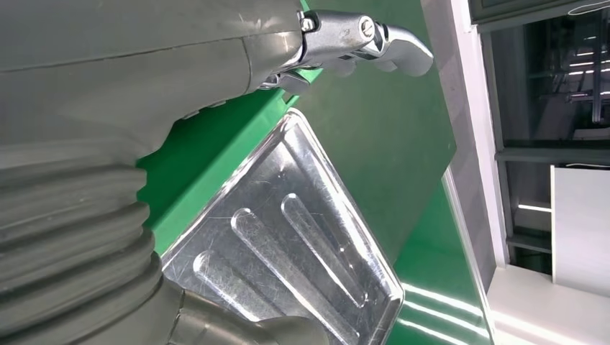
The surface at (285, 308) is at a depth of 27.2 cm.
